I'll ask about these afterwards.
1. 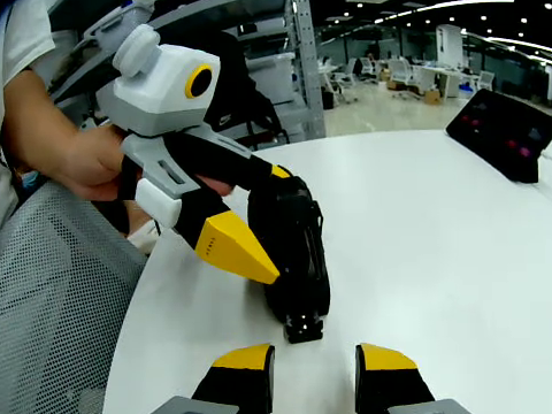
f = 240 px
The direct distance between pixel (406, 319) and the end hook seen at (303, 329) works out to 7.7 centimeters.
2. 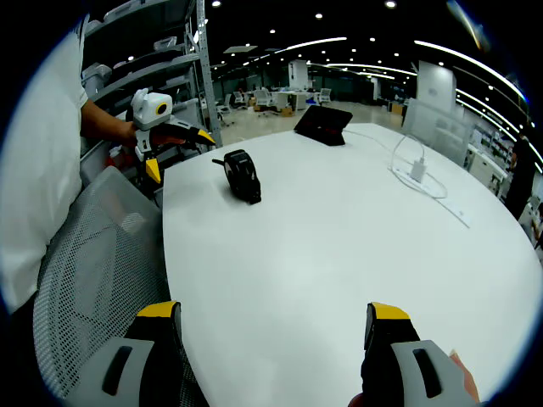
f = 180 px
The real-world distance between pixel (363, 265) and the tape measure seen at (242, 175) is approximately 24.9 centimeters.
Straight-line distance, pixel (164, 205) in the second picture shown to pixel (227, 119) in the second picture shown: 439.5 centimeters.
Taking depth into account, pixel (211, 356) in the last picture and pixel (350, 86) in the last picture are 655.1 centimeters apart.
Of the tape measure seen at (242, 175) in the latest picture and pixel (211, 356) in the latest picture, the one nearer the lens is pixel (211, 356) in the latest picture.
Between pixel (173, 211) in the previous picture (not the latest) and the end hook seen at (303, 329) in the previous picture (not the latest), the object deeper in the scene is the end hook seen at (303, 329) in the previous picture (not the latest).
